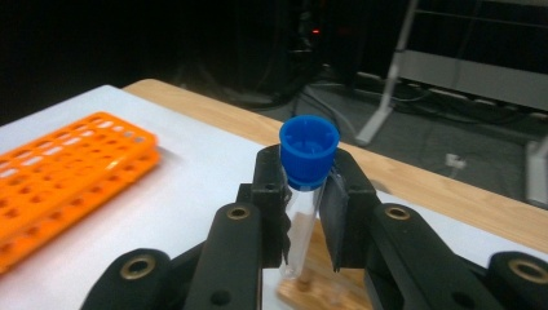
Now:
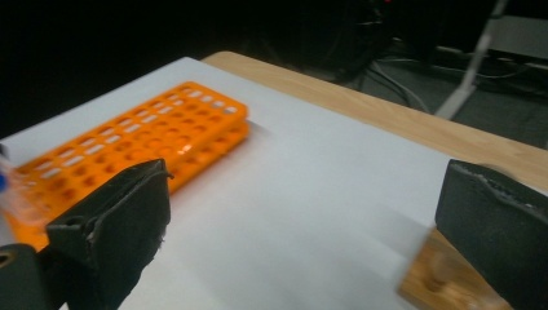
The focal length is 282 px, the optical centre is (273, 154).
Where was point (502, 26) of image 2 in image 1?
[405, 58]
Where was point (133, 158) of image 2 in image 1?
[30, 191]
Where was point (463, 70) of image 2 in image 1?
[381, 94]
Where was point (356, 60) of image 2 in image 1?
[289, 84]
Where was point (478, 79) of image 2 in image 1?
[393, 102]
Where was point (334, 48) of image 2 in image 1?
[267, 73]
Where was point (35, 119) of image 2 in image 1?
out of view
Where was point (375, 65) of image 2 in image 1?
[308, 89]
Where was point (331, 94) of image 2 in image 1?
[246, 121]
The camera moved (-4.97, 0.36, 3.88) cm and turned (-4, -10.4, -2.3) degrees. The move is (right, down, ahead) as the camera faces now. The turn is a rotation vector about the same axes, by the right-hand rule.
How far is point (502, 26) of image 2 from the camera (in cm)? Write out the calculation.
Match in image 1: (405, 58)
Lens distortion: small
Corrected for the turn = (405, 58) rotated by (4, 10.4, 2.3) degrees = (484, 30)
Shift in x = 484 - 502 = -18 px
Pixels from centre = 484 - 273 = 211 px
Depth = (focal length * move right - pixels from centre * move ahead) / shift = (282 * (-4.97) - 211 * 3.88) / (-18) = (-1401.54 - 818.68) / (-18) = -2220.22 / (-18) = 123.3 cm
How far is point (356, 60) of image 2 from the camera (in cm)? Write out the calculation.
Match in image 1: (289, 84)
Lens distortion: small
Corrected for the turn = (289, 84) rotated by (4, 10.4, 2.3) degrees = (346, 62)
Shift in x = 346 - 356 = -10 px
Pixels from centre = 346 - 273 = 73 px
Depth = (focal length * move right - pixels from centre * move ahead) / shift = (282 * (-4.97) - 73 * 3.88) / (-10) = (-1401.54 - 283.24) / (-10) = -1684.78 / (-10) = 168.5 cm
